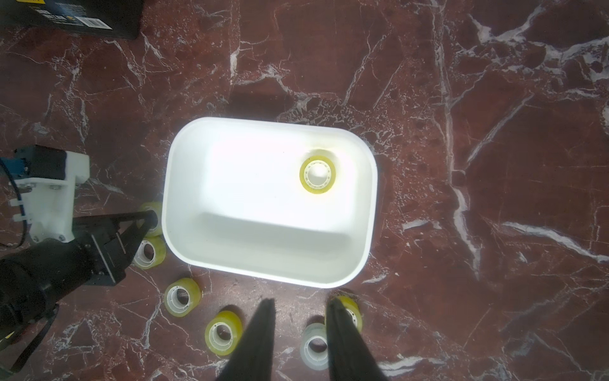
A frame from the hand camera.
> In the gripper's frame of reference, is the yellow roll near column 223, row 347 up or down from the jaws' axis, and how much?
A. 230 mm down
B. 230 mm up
A.
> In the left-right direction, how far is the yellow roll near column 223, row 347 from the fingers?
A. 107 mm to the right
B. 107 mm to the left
B.
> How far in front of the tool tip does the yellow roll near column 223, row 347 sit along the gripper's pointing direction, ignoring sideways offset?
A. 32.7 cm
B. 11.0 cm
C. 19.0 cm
B.
